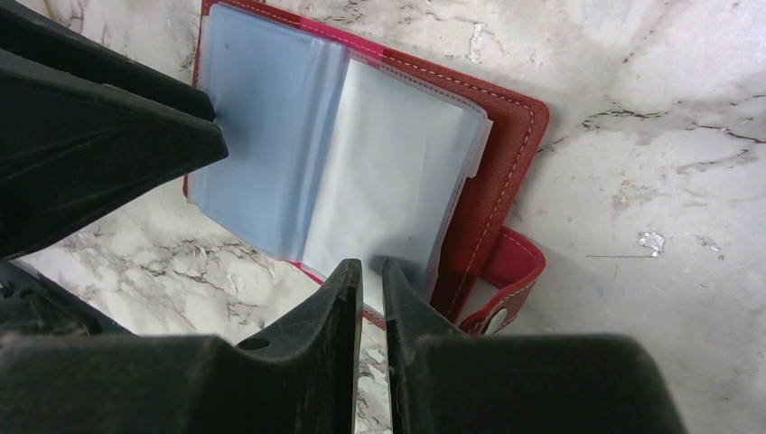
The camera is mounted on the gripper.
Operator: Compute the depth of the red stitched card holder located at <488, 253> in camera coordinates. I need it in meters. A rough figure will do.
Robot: 0.13
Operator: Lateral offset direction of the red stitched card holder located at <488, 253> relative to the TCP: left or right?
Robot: right
